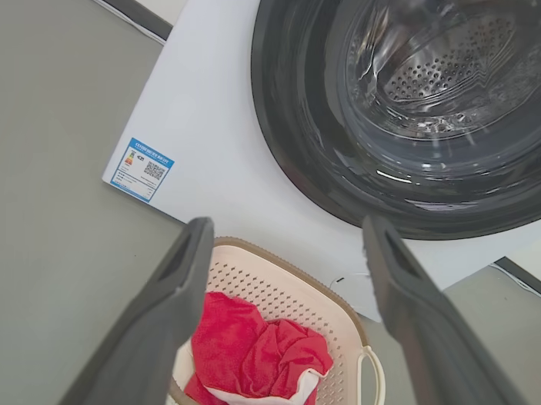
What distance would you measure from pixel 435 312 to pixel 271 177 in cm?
50.0

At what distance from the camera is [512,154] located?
48.5 centimetres

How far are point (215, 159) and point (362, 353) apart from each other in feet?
1.17

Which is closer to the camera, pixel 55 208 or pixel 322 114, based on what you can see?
pixel 322 114

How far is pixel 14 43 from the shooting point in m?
0.71

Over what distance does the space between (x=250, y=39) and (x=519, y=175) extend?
0.40 meters

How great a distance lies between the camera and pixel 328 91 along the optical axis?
459 mm

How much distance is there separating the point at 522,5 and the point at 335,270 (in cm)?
49.1

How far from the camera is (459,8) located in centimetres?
39.7

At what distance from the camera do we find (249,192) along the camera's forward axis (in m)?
0.59

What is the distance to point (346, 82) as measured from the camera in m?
0.46

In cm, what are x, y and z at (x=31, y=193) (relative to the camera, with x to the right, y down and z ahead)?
(-35.6, -1.5, 57.2)

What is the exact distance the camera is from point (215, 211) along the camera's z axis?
0.63 m

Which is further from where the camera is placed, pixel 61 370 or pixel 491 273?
pixel 491 273

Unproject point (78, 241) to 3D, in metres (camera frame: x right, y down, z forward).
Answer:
(-0.282, 0.056, 0.569)

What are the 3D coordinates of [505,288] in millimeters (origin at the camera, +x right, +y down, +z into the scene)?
(773, 285, 1203)

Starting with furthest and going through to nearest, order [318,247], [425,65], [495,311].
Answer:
[495,311] → [318,247] → [425,65]

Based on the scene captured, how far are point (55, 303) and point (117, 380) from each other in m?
0.52

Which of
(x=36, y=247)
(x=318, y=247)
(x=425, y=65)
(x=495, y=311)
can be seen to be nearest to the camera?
(x=425, y=65)

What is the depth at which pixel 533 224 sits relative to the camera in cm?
54.1

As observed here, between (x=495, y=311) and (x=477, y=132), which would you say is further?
(x=495, y=311)

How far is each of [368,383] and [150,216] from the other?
44.7 cm

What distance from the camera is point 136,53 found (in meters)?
0.89
